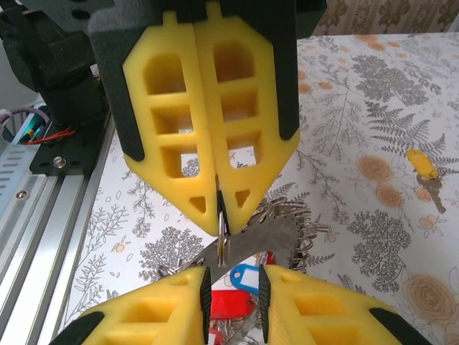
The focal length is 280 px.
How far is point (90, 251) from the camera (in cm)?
26.3
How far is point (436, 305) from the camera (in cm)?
23.2
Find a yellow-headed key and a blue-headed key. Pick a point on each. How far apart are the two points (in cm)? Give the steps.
Yellow-headed key: pixel (423, 165), depth ~ 32.7 cm
Blue-headed key: pixel (240, 275), depth ~ 24.4 cm
Difference in the image plane ~ 24.0 cm
Depth difference = 32.7 - 24.4 = 8.3 cm
Straight-line distance = sqrt(difference in the image plane**2 + depth difference**2) = sqrt(24.0**2 + 8.3**2) = 25.4 cm
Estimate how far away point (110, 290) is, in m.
0.239
